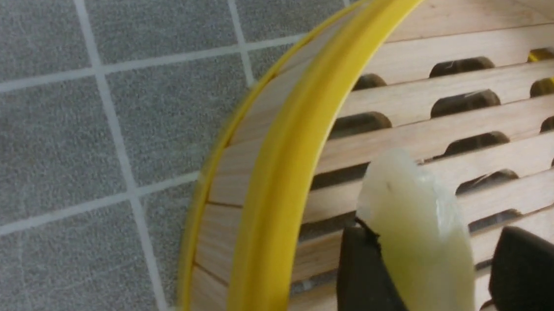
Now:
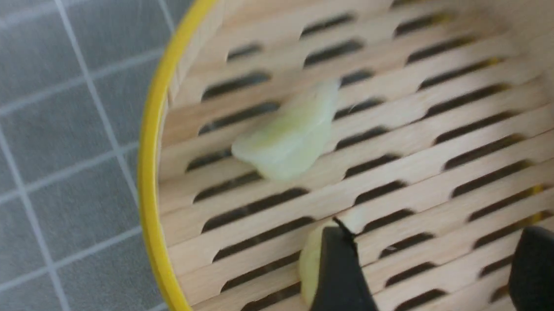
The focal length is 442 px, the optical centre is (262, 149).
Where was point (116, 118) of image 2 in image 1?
[135, 140]
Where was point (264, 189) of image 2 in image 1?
hidden
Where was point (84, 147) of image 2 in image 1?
[77, 181]
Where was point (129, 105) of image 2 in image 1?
[160, 120]
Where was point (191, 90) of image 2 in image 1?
hidden
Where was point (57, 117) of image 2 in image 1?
[35, 124]
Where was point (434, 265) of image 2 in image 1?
out of view
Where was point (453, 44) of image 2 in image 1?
out of view
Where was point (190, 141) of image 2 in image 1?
hidden
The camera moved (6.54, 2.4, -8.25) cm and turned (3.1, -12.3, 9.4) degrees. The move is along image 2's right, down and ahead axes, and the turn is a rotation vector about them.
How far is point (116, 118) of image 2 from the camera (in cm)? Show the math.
In image 1: (135, 140)
Lens distortion: small
Without the rotation = (135, 140) rotated by (-3.1, 12.3, -9.4) degrees = (235, 176)
Shift in x = 235 - 116 = 119 px
Pixels from centre = 235 - 262 = -27 px
Depth = (focal length * move right - pixels from centre * move ahead) / shift = (442 * 6.54 - (-27) * (-8.25)) / 119 = (2890.68 - 222.75) / 119 = 2667.93 / 119 = 22.4 cm
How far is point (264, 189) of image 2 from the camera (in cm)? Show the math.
In image 1: hidden, so can't triangulate
Depth: about 20.6 cm
